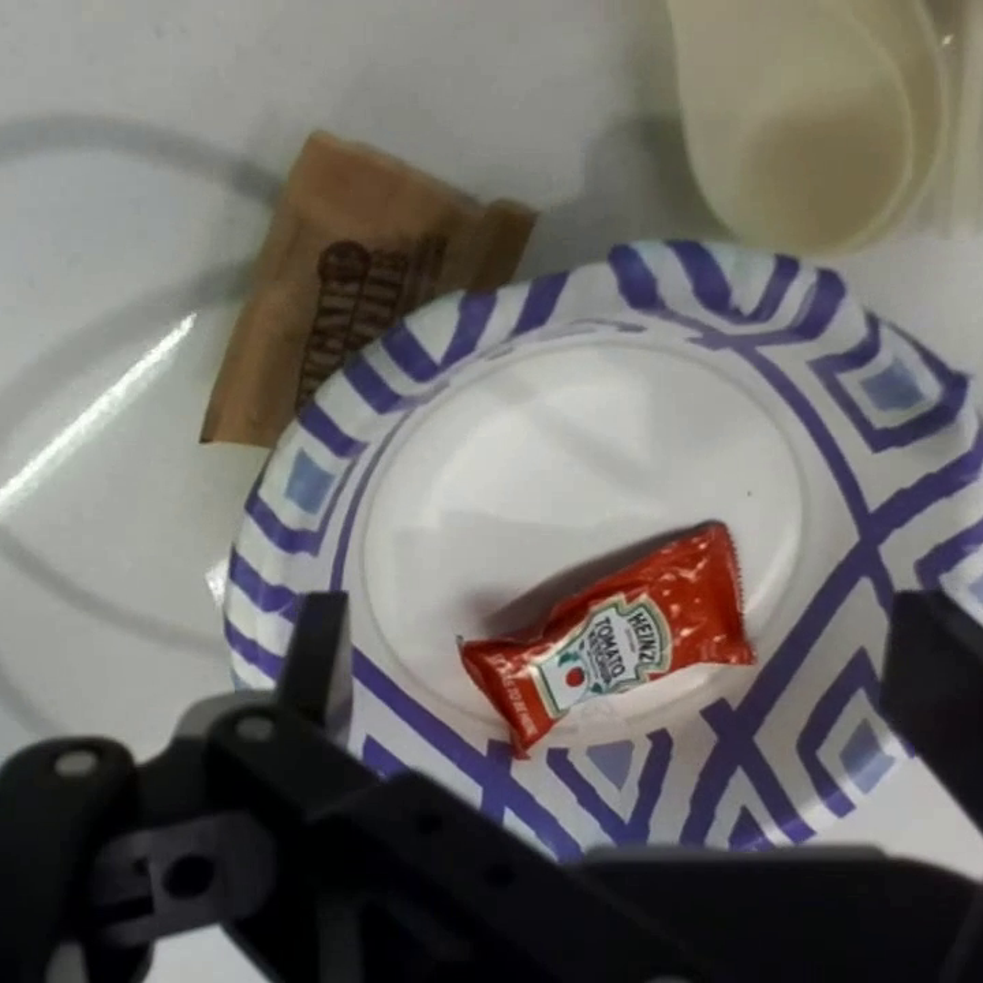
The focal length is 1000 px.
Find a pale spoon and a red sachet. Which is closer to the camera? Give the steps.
Pale spoon: pixel (822, 129), depth ≈ 17.7 cm
Red sachet: pixel (610, 649), depth ≈ 24.4 cm
Comparison: 17.7 < 24.4
Closer to the camera: pale spoon
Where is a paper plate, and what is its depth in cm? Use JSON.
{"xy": [597, 423], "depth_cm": 21.8}
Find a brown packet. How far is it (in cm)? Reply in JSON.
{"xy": [342, 299], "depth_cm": 18.8}
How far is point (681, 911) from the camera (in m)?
0.087
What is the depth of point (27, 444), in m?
0.210
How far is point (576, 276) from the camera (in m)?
0.160
